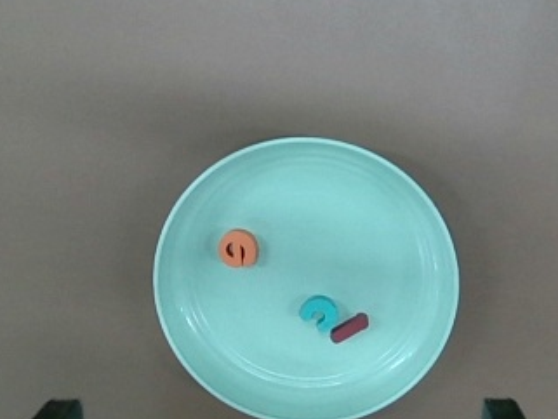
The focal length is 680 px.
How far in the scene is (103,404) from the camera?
0.505 m

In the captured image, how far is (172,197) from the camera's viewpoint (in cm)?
46.0

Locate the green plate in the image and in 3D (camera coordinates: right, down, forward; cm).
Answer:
(374,221), at (6.3, 0.8, 44.4)

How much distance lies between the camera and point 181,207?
43.4 cm

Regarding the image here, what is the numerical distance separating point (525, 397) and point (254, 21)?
32.1cm

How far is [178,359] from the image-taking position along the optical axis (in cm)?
45.9

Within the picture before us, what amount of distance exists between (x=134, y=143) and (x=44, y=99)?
0.065 m

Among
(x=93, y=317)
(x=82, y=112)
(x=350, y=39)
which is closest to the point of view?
(x=350, y=39)

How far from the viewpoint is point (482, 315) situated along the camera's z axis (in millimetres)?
463

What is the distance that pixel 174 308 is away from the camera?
18.03 inches

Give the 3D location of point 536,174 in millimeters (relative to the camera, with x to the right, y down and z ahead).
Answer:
(170, -23, 434)

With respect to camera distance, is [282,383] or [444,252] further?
[282,383]

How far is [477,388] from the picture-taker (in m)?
0.478

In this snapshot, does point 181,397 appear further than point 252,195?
Yes

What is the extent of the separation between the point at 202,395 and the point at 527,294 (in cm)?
24.0

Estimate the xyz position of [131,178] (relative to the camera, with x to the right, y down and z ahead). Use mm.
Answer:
(-98, -22, 459)

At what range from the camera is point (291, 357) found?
476 millimetres

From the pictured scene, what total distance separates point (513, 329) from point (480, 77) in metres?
0.177
